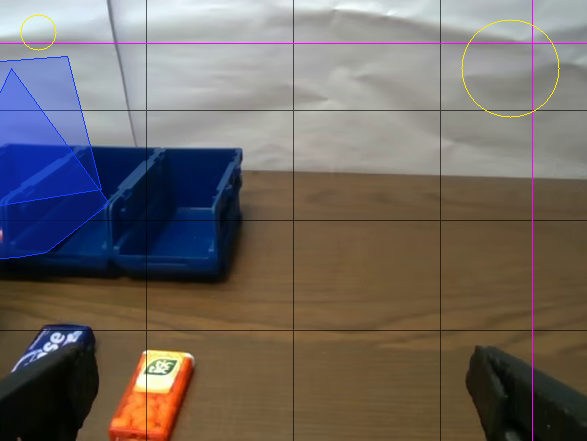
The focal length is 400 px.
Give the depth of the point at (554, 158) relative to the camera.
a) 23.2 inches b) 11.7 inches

a

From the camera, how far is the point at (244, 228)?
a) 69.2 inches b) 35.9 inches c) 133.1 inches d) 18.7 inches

d

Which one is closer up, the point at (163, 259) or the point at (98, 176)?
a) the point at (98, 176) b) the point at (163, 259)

b

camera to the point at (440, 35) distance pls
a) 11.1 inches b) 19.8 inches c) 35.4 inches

b

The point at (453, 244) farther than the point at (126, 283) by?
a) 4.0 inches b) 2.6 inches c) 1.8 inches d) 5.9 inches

b

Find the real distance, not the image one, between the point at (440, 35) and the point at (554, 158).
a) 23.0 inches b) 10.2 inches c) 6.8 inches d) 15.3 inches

b

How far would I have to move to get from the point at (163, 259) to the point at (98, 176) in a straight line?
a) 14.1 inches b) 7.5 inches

b

